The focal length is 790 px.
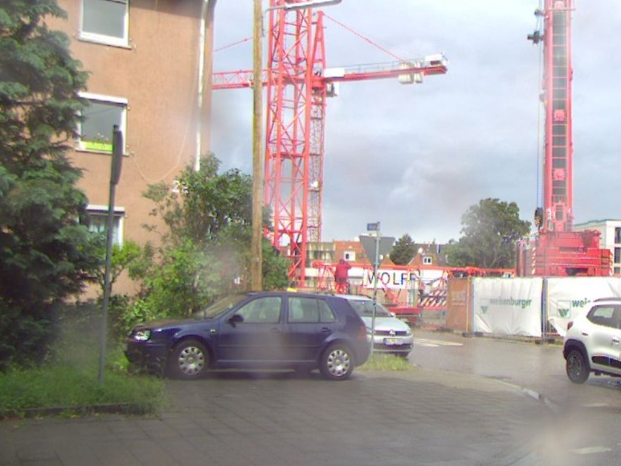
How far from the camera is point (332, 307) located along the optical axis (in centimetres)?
1340

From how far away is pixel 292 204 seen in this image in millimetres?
50593

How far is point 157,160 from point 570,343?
12672 mm

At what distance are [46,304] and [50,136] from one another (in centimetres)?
243

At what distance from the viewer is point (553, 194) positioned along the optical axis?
33.1 m

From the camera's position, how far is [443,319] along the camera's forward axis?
29.9m

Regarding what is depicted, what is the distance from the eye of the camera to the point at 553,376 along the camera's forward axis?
13.5 metres

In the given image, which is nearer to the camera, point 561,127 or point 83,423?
point 83,423

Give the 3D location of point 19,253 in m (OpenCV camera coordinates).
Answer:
(-3.81, 0.28, 10.88)

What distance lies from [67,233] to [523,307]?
16566 mm

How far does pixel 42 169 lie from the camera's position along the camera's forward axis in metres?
11.6

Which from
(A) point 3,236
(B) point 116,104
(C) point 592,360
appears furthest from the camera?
(B) point 116,104

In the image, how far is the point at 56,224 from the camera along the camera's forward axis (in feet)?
35.8

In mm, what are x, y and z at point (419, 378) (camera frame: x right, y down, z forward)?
(1827, 2330, 12897)

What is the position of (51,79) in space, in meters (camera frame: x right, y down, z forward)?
(-3.77, -2.15, 12.20)

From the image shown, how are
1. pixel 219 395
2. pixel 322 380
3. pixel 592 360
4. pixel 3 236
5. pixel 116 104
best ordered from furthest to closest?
pixel 116 104 > pixel 592 360 > pixel 322 380 > pixel 3 236 > pixel 219 395

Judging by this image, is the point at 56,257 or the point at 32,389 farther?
the point at 56,257

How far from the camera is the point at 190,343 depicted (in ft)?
40.5

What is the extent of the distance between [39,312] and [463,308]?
1729 centimetres

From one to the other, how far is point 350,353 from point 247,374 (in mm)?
1836

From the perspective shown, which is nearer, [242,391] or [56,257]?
[242,391]

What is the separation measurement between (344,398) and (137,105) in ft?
45.7

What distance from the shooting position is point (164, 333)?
12.3 m
